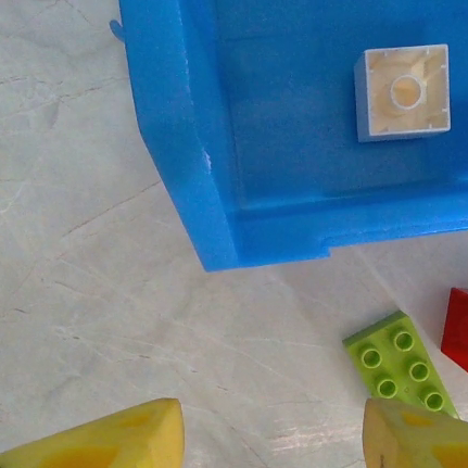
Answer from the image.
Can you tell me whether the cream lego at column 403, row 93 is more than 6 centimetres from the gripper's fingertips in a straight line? Yep
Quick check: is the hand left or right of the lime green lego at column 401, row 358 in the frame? Left
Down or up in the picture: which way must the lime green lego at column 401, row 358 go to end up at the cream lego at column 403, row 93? Up
